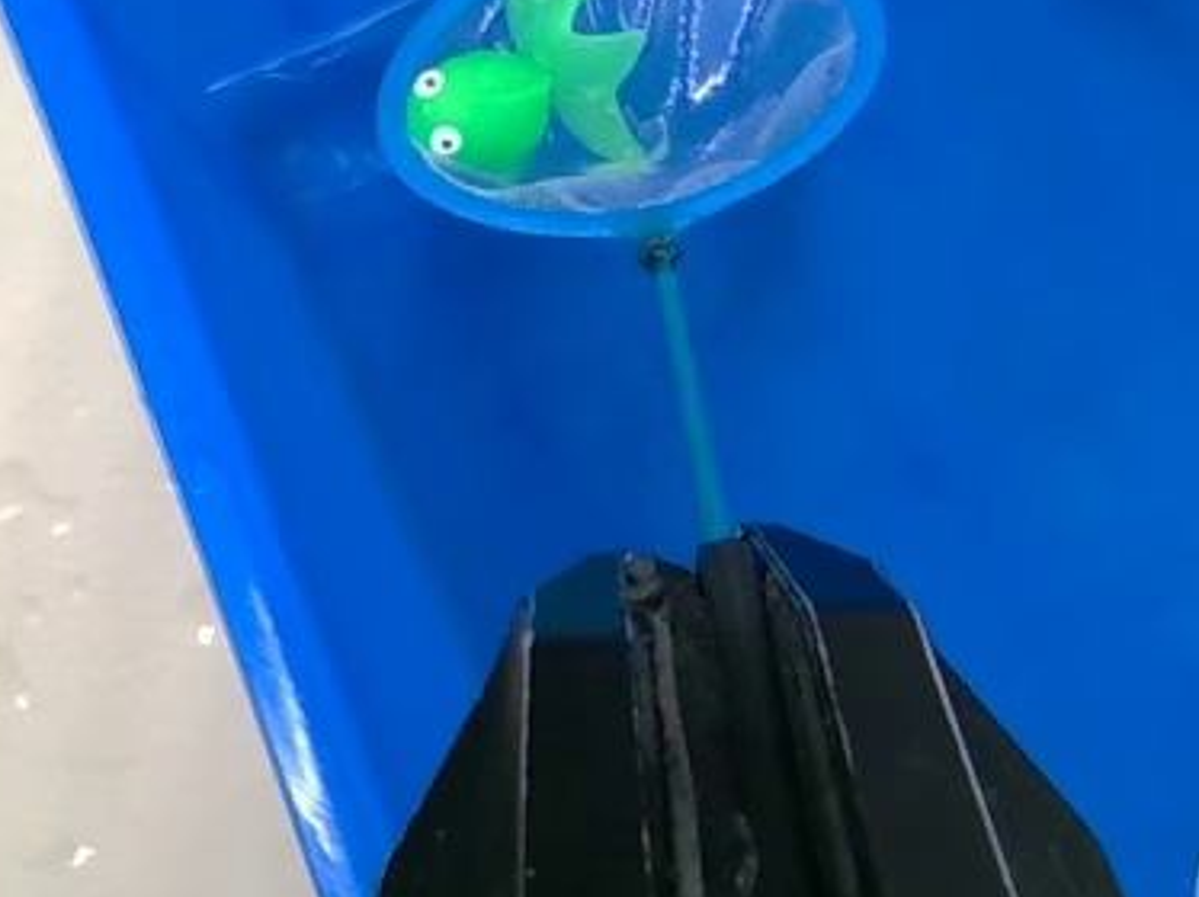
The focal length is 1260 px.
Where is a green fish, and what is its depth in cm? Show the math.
Pixel: (485, 110)
Endpoints: (438, 66), (630, 72)
Size in the image = √((630 - 438)² + (72 - 66)²) = 192 px
Real size ≈ 2.9 cm
Depth = focal length · real size / size in the image = 1260 · 2.9 / 192 = 19.0 cm
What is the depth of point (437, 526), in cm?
20.6
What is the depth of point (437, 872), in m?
0.060
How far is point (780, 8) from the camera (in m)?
0.186
